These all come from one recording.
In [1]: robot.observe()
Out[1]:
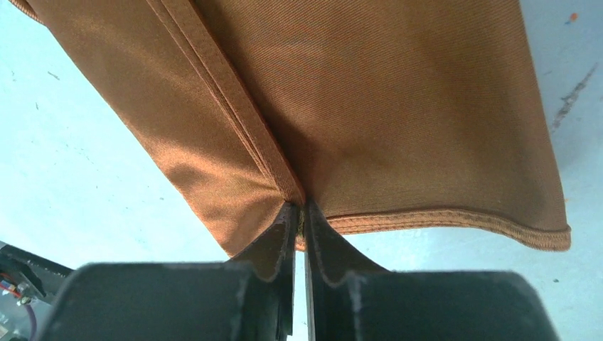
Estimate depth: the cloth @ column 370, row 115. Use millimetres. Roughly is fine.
114 millimetres from the camera.
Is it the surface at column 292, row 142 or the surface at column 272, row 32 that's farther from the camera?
My answer is the surface at column 292, row 142.
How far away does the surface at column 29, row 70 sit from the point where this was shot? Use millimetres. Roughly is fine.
It's 173 millimetres away.
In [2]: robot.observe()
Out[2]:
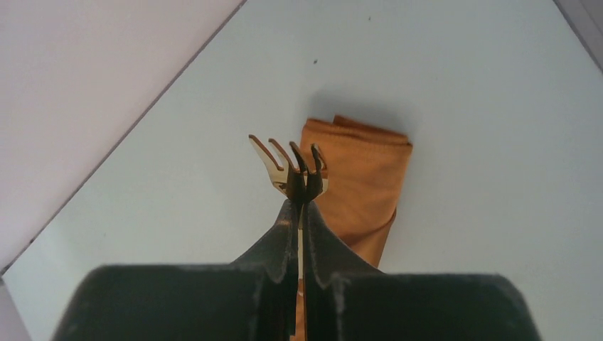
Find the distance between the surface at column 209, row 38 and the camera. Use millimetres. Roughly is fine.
Around 323 millimetres.
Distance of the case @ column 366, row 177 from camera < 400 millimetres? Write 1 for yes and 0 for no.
1
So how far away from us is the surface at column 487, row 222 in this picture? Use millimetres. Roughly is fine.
Looks like 235 millimetres.
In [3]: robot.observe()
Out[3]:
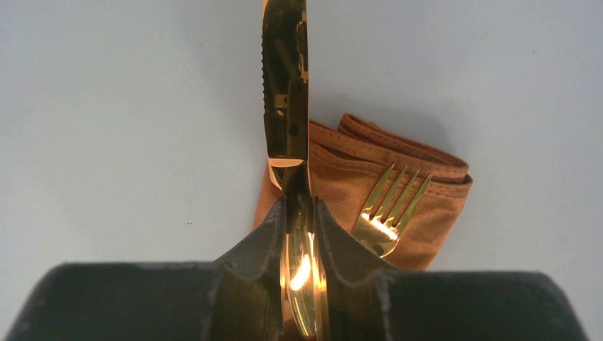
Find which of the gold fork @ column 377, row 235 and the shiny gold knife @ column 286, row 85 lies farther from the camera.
Probably the gold fork.
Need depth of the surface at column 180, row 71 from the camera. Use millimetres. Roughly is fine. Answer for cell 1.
That's 129 millimetres.
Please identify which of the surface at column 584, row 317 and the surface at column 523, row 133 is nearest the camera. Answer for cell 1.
The surface at column 523, row 133 is closer.
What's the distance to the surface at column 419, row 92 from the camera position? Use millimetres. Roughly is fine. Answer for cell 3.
Roughly 148 millimetres.
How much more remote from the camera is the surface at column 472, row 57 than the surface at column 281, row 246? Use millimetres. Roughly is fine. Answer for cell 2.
About 131 millimetres further away.
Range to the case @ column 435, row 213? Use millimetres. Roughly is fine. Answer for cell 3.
147 millimetres or so.
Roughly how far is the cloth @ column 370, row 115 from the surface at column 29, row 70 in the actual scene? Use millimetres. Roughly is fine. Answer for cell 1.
Just about 194 millimetres.
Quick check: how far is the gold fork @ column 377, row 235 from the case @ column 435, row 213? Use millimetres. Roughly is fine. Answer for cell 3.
Straight line: 31 millimetres.
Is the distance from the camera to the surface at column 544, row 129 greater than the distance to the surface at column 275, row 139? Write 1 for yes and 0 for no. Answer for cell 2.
0
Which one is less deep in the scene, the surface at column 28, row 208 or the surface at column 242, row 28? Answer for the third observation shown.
The nearer one is the surface at column 242, row 28.
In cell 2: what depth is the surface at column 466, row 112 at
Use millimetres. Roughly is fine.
It's about 228 millimetres away.
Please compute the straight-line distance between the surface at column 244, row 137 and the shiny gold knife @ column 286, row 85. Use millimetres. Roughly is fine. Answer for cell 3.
Straight line: 55 millimetres.
